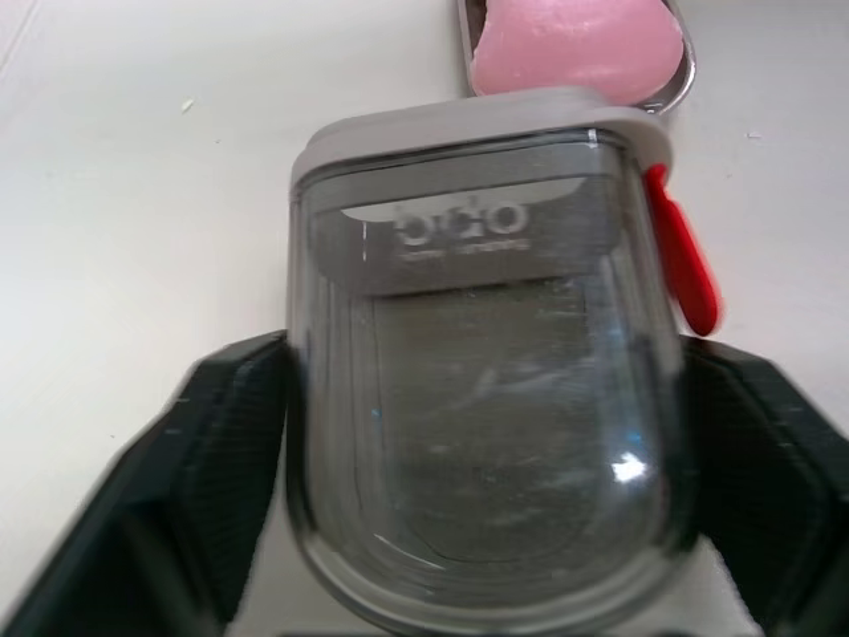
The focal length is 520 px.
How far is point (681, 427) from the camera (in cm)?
7.8
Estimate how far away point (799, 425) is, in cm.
6.3
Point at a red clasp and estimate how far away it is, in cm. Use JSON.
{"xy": [689, 266], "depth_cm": 8.8}
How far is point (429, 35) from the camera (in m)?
0.157
